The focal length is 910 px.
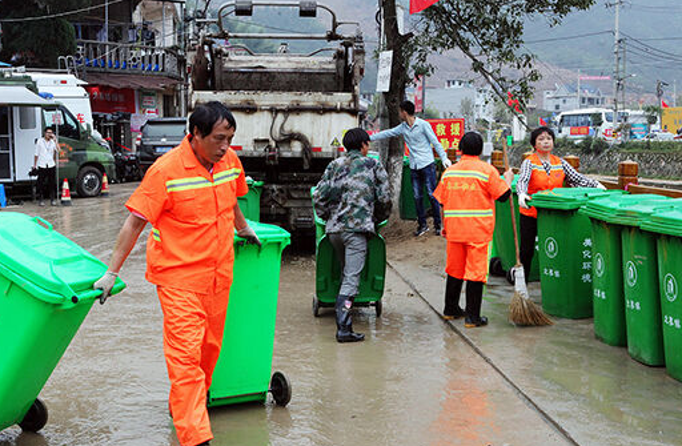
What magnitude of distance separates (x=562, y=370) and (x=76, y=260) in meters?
3.45

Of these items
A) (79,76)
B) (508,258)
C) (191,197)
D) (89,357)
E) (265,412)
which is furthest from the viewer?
(79,76)

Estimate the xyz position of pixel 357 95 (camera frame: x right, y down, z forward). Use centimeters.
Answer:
(21, -165, 1177)

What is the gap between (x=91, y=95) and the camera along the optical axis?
37.2 metres

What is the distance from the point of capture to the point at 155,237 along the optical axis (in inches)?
176

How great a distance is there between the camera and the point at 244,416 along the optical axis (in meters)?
5.31

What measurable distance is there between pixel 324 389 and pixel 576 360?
1.93 meters

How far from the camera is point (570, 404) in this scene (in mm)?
5453

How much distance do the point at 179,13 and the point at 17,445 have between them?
47.7m

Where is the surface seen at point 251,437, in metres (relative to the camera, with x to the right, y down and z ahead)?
(-0.49, 1.16, 4.91)

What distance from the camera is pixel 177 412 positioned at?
4.29 metres

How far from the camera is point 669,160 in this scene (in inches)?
1316

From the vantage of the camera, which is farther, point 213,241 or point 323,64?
point 323,64

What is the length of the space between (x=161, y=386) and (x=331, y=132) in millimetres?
6303

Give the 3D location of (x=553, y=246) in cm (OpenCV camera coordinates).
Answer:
(183, 21, 787)

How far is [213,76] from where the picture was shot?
13322 millimetres

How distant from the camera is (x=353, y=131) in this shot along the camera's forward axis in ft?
24.3

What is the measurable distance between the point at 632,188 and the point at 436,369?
11.0ft

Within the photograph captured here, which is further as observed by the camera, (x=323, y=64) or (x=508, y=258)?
(x=323, y=64)

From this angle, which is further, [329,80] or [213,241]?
[329,80]

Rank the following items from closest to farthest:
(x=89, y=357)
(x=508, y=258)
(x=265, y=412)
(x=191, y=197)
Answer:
(x=191, y=197)
(x=265, y=412)
(x=89, y=357)
(x=508, y=258)

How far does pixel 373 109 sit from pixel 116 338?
2581 inches

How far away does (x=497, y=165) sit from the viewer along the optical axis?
13312mm
